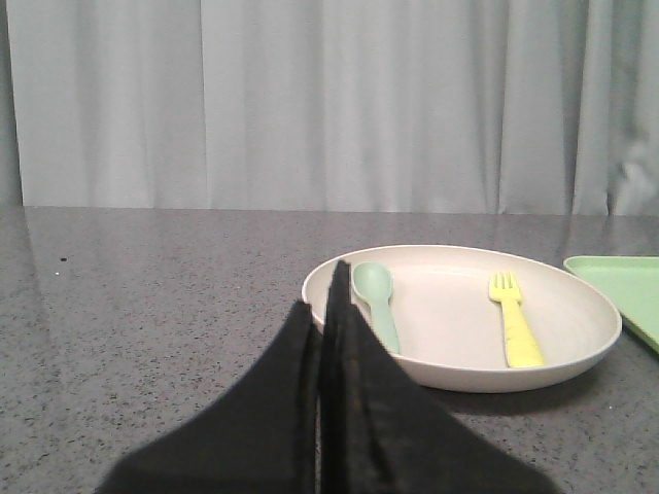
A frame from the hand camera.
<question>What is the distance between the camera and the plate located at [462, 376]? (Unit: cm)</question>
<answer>28.2 centimetres</answer>
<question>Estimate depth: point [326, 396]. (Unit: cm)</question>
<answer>10.1 centimetres</answer>
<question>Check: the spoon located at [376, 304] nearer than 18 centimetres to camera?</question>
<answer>No</answer>
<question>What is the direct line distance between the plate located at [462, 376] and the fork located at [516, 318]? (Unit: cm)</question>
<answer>11.4 centimetres</answer>
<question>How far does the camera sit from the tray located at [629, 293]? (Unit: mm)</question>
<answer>456 millimetres</answer>
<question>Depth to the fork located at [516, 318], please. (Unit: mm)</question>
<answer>375 millimetres</answer>
